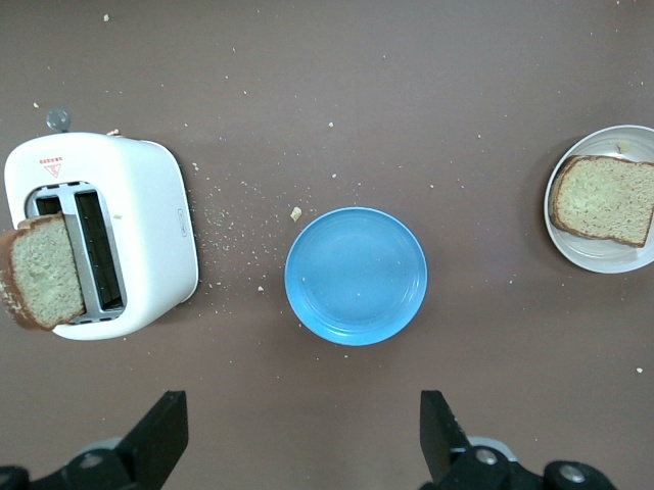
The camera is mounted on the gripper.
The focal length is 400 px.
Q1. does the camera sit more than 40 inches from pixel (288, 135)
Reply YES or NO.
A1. NO

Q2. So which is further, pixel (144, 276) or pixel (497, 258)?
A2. pixel (497, 258)

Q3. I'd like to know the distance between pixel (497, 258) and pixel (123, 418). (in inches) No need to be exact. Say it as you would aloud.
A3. twenty-four inches

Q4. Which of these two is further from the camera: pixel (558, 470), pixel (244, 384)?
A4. pixel (244, 384)

